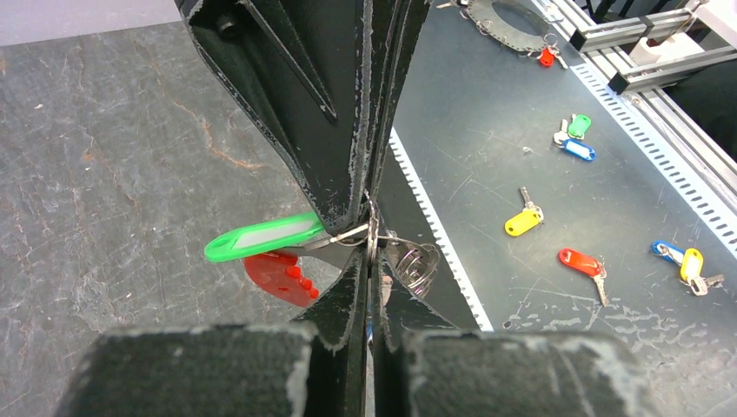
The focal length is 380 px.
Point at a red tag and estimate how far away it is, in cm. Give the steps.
Pixel: (574, 260)
Edges: (559, 252), (601, 271)
Size in the image = sqrt((601 - 559)^2 + (271 - 252)^2) = 46 px
Actual size ≈ 5.1 cm
Distance = focal length * actual size / size in the image = 380 * 5.1 / 46 = 42.1 cm
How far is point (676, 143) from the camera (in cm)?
55.5
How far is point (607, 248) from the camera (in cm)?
45.8
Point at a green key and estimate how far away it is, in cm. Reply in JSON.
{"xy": [579, 125], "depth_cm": 55.1}
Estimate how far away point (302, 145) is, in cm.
12.0
